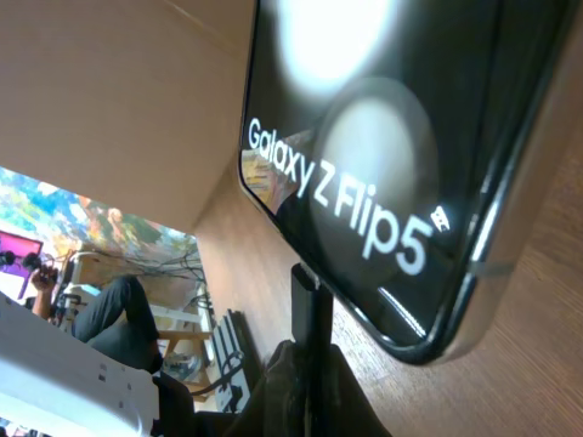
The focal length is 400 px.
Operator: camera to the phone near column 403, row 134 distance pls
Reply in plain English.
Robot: The phone near column 403, row 134 sits 4.7 cm from the camera.
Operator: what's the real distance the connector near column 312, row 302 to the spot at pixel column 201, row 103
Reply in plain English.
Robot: The spot at pixel column 201, row 103 lies at a distance from the connector near column 312, row 302 of about 75.9 cm.
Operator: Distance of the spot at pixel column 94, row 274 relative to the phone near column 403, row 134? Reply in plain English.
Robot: Taking depth into account, the phone near column 403, row 134 and the spot at pixel column 94, row 274 are 252.0 cm apart.
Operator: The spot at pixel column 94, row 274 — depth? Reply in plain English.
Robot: The spot at pixel column 94, row 274 lies at roughly 228.1 cm from the camera.
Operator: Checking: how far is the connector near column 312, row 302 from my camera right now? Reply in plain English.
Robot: The camera is separated from the connector near column 312, row 302 by 8.4 cm.
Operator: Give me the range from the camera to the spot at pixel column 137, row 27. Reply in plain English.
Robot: From the lens, the spot at pixel column 137, row 27 is about 68.7 cm away.
